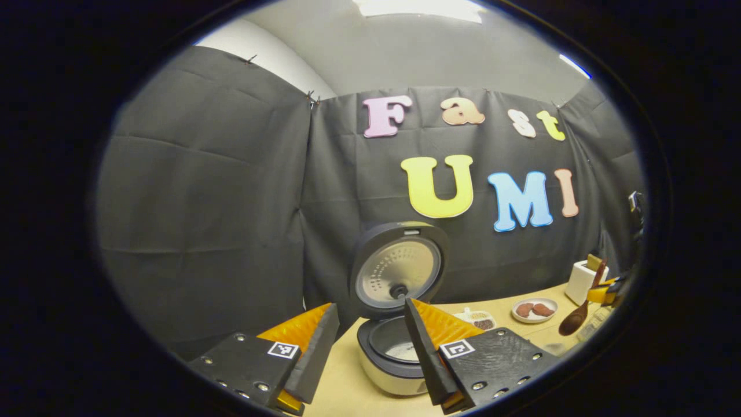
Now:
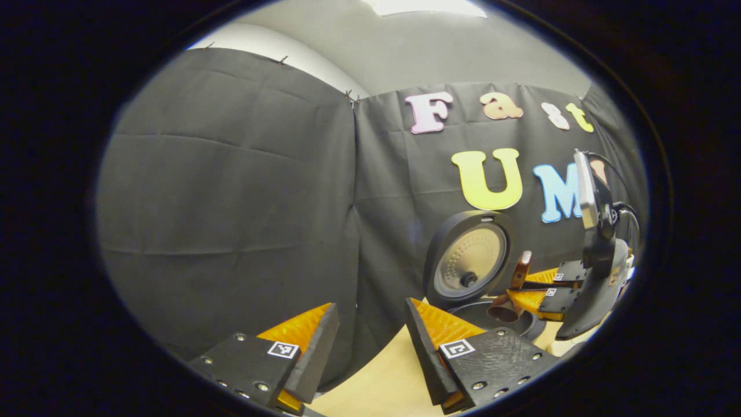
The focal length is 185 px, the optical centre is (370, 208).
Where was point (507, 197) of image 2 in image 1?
[456, 205]
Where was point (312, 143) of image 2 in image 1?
[261, 145]
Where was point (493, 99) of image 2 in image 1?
[455, 105]
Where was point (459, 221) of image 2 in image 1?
[376, 234]
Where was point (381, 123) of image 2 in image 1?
[336, 126]
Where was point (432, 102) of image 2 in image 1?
[390, 105]
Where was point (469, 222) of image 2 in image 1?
[389, 234]
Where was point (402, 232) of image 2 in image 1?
[346, 237]
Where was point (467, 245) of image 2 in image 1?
[393, 257]
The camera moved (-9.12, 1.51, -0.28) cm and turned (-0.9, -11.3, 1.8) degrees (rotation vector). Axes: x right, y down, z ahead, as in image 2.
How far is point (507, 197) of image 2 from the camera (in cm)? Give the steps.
In image 1: (456, 205)
Lens distortion: too large to triangulate
Depth ≈ 64.9 cm
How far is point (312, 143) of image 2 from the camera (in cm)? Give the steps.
In image 1: (261, 145)
Lens distortion: too large to triangulate
Depth ≈ 76.2 cm
